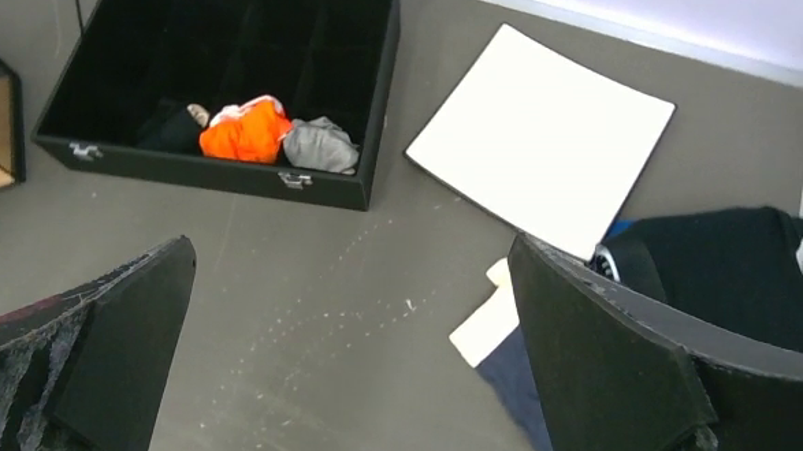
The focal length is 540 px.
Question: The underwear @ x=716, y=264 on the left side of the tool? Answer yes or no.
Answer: No

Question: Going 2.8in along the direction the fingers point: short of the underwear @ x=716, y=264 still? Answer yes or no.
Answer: Yes

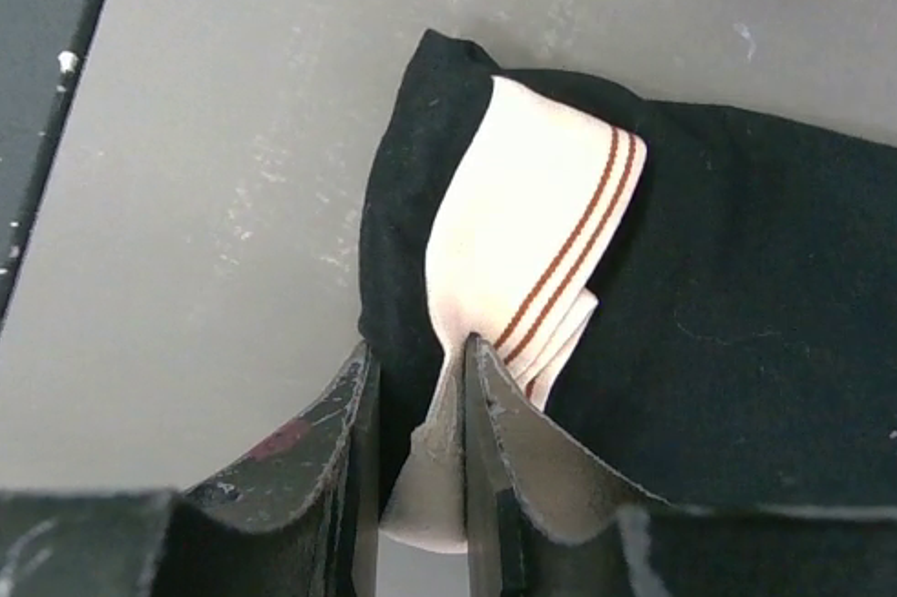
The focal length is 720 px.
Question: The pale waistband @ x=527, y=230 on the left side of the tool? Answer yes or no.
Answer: No

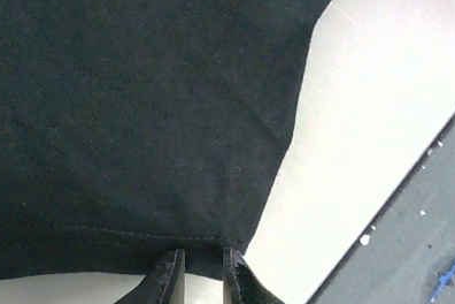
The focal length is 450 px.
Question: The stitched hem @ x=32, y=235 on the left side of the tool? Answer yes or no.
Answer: Yes

